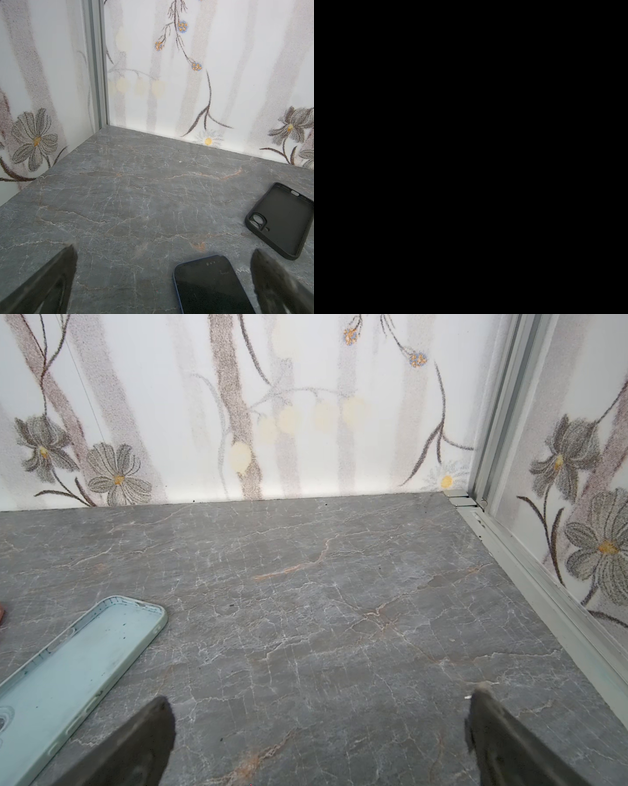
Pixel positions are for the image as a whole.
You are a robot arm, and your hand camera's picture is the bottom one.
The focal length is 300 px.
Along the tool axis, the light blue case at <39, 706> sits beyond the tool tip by 84 mm.
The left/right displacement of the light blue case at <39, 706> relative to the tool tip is 203 mm to the left.
